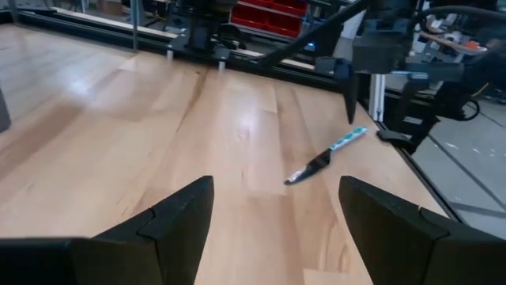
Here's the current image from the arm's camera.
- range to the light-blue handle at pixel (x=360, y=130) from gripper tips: 35.5 cm
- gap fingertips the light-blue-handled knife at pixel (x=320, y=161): 23.5 cm
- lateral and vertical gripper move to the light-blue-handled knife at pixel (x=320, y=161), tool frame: right: 7.4 cm, down: 7.9 cm
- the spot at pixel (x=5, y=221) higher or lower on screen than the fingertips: lower
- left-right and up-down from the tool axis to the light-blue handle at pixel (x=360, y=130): right: 16.3 cm, down: 6.6 cm
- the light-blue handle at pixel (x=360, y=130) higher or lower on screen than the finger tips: higher
